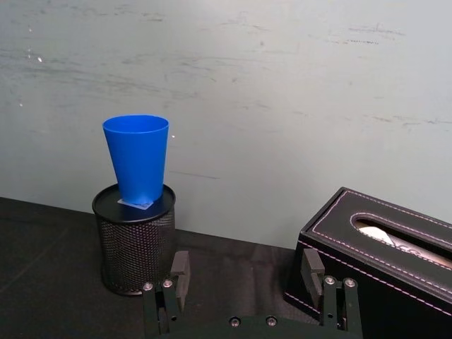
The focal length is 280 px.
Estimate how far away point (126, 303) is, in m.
0.288
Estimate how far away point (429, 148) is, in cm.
51.9
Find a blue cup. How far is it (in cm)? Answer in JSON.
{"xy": [138, 159], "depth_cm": 25.9}
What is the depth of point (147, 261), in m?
0.282
